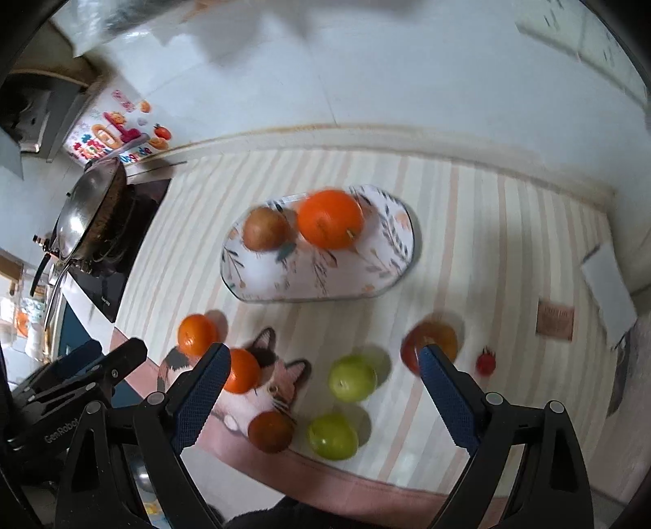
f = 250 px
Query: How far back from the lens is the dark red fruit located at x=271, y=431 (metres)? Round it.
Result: Approx. 0.24 m.
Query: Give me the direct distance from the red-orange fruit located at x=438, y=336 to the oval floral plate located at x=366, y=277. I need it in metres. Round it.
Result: Approx. 0.12 m.
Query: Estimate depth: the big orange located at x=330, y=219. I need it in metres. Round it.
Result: Approx. 0.28 m.
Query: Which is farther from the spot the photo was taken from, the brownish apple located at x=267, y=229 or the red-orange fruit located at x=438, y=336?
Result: The brownish apple.
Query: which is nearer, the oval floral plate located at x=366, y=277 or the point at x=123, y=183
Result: The oval floral plate located at x=366, y=277.
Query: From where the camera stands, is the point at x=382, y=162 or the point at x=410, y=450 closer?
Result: The point at x=410, y=450.
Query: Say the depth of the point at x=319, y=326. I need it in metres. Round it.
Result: Approx. 0.32 m.
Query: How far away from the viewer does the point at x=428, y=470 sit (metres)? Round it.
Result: Approx. 0.22 m.
